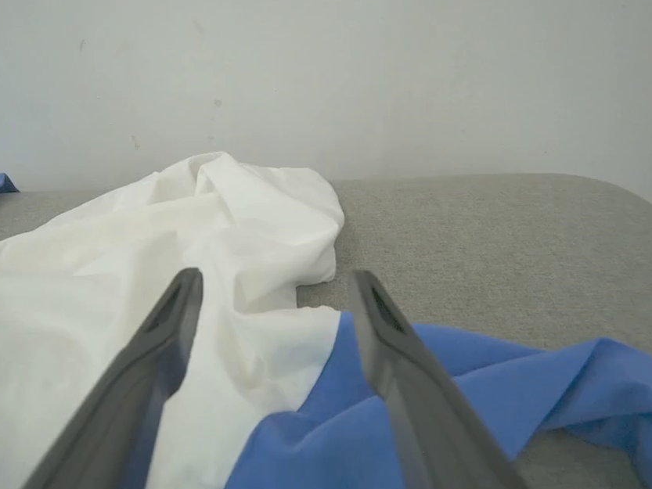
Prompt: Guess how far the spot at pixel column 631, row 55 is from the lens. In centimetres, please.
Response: Approximately 47.4 cm.

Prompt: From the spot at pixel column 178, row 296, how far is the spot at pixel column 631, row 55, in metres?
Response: It comes to 0.596 m.

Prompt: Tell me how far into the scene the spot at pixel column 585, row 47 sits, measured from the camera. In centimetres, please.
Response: The spot at pixel column 585, row 47 sits about 46.5 cm away.

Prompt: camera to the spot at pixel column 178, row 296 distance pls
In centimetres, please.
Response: The depth is 9.2 cm.

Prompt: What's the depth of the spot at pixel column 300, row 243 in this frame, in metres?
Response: About 0.243 m from the camera.

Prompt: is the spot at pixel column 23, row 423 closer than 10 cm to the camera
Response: No

